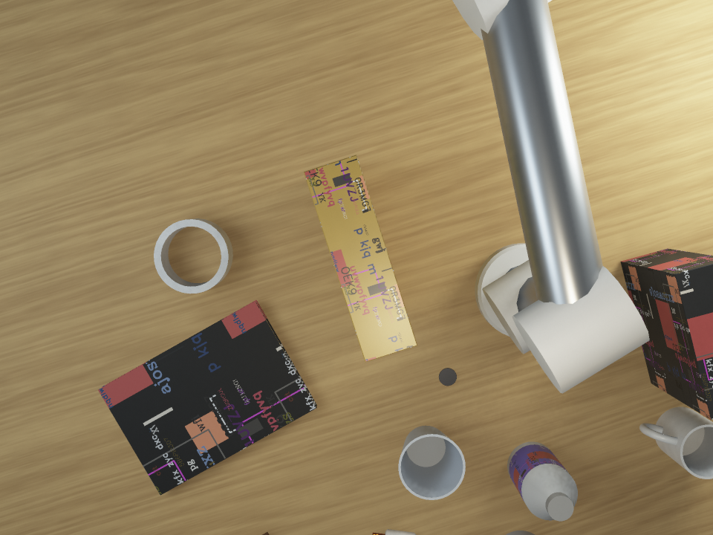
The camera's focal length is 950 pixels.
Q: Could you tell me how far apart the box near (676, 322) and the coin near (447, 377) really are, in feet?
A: 1.0
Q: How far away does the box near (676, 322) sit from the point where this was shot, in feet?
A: 3.5
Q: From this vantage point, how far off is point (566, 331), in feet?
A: 3.0
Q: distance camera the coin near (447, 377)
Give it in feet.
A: 4.1
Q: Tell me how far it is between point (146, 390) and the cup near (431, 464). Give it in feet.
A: 1.3
